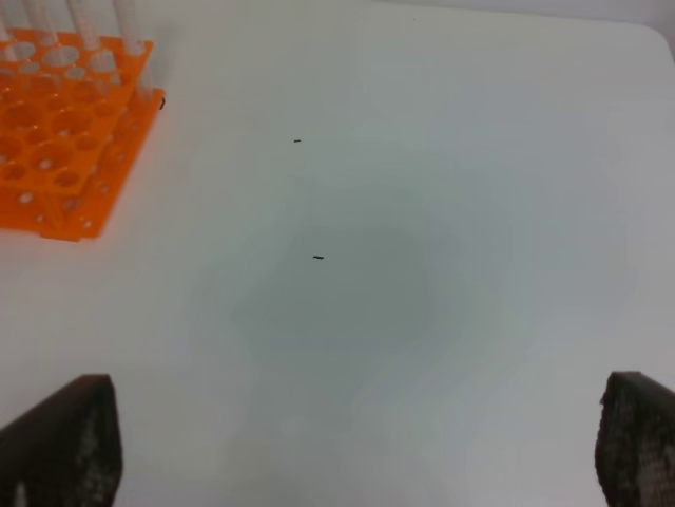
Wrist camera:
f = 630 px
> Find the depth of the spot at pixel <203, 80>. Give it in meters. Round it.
0.60 m
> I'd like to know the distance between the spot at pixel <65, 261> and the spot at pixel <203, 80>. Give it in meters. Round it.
0.23 m
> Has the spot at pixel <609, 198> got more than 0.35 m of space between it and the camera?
yes
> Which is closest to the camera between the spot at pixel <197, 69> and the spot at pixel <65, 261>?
the spot at pixel <65, 261>
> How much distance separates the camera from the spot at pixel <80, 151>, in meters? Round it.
0.45 m
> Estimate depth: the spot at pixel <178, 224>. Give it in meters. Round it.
0.48 m
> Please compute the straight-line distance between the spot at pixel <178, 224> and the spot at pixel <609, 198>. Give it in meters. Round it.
0.34 m
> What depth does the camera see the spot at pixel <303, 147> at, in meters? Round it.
0.54 m
